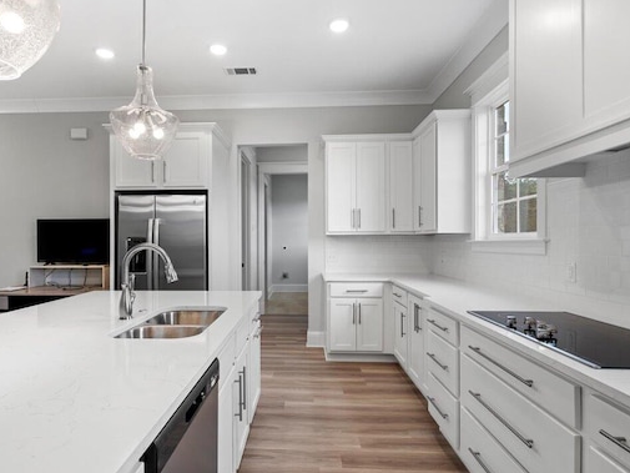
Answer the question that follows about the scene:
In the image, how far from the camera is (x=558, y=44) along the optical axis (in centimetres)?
173

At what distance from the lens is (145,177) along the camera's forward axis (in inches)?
153

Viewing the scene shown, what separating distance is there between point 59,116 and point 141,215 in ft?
6.30

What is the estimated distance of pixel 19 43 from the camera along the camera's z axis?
1.23 m

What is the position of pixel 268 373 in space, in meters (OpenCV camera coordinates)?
(-0.44, 1.28, 3.65)

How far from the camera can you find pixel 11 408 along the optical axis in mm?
815

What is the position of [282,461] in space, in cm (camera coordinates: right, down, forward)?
(-19, 128, 222)

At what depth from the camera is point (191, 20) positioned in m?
2.96

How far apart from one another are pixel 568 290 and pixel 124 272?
2300 millimetres

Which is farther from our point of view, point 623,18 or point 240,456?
point 240,456

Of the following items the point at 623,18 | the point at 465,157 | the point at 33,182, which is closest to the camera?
the point at 623,18

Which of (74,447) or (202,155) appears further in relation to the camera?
(202,155)

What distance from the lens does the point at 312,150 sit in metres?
4.64

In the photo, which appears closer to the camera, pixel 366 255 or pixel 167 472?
pixel 167 472

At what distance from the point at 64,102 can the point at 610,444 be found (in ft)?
18.0

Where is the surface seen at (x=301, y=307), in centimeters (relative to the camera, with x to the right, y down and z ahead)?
(-27, 130, 719)

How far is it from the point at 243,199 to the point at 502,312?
416 centimetres

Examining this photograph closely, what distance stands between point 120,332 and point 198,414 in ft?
2.26

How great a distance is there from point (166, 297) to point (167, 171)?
71.5 inches

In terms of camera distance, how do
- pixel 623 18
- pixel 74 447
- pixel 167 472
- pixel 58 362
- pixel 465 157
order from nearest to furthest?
pixel 74 447 → pixel 167 472 → pixel 58 362 → pixel 623 18 → pixel 465 157

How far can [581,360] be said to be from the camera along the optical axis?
1254 mm

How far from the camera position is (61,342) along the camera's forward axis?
54.1 inches

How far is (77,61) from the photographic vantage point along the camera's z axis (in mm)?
3549
